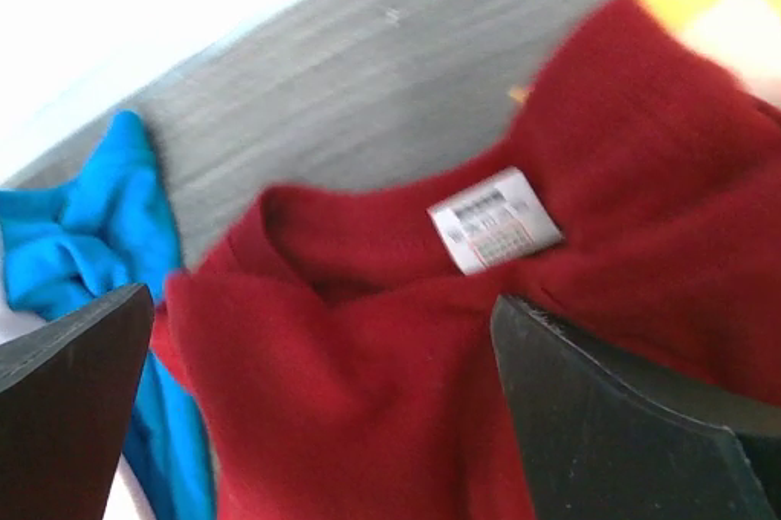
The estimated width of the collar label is 0.9in.
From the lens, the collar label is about 5.4in away.
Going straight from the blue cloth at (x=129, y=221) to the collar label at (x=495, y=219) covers 5.3in.
